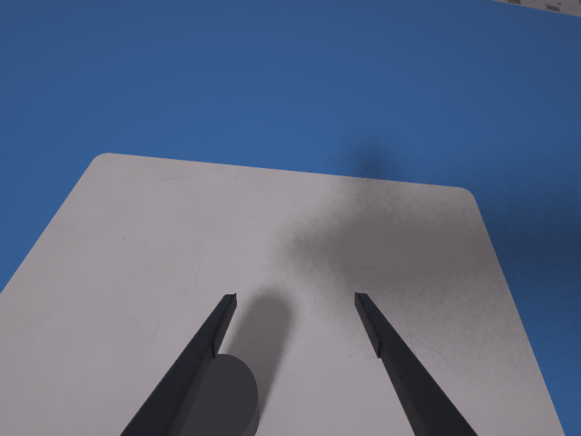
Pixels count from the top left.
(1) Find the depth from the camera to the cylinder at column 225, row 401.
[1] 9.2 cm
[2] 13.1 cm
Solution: [2] 13.1 cm
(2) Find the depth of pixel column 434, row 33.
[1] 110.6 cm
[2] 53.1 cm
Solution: [2] 53.1 cm
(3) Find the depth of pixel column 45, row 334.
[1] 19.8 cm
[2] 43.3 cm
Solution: [1] 19.8 cm
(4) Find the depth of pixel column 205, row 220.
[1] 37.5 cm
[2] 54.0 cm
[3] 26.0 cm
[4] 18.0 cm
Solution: [3] 26.0 cm
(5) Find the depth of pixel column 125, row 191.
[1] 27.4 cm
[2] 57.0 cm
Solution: [1] 27.4 cm
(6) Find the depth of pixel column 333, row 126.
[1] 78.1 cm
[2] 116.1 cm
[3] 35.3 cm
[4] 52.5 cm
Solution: [3] 35.3 cm
